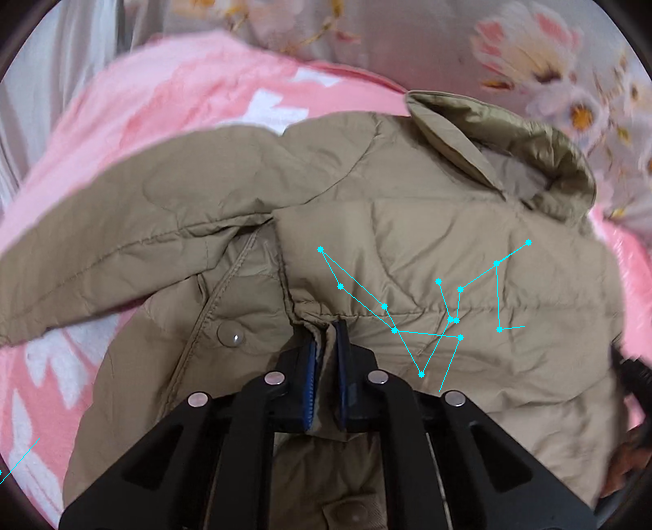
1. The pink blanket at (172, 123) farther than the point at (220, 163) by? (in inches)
3.1
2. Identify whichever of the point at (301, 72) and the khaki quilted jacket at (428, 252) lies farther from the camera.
point at (301, 72)
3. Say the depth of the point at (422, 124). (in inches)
7.9
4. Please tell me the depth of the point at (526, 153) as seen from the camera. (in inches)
8.4
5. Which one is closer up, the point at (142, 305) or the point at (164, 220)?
point at (142, 305)
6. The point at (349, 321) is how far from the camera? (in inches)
4.3
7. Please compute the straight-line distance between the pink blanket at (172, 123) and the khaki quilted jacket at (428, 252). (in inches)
12.5
